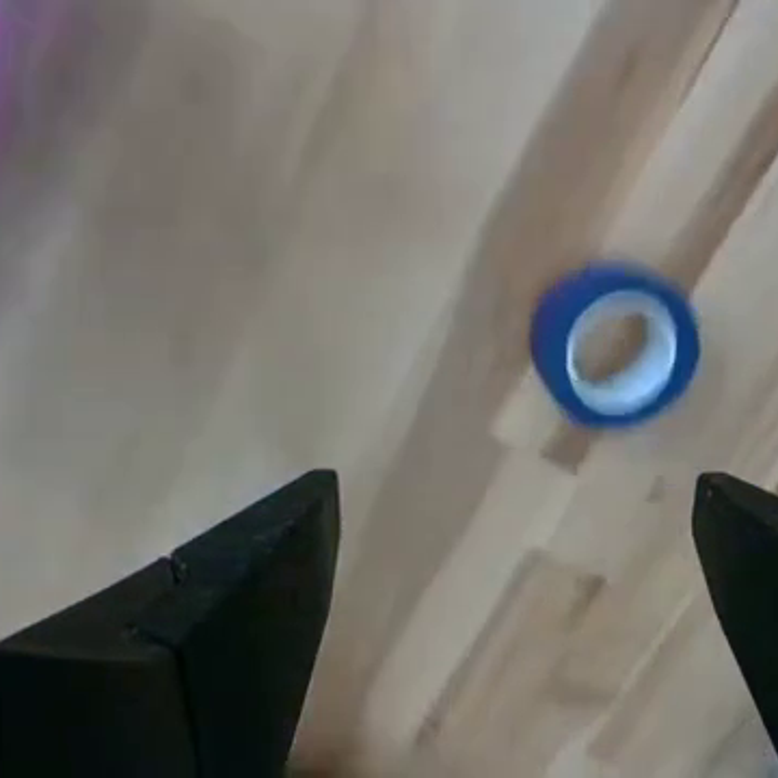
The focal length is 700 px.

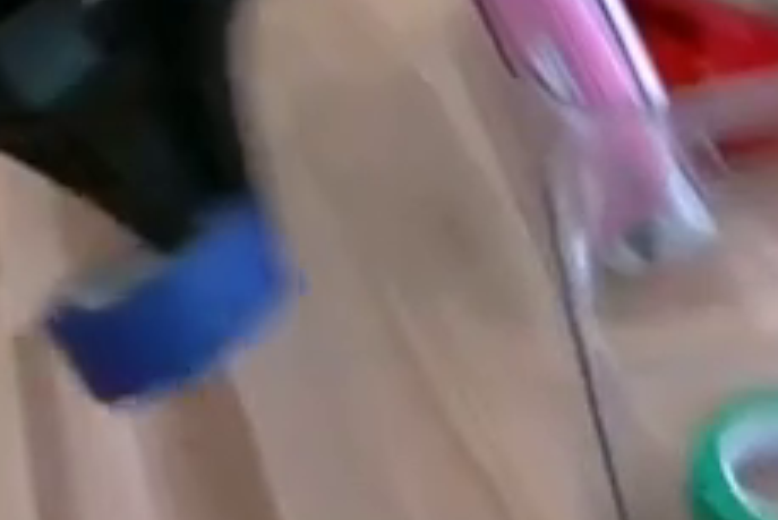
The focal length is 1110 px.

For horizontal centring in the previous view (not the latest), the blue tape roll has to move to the left.
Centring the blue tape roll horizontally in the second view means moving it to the right.
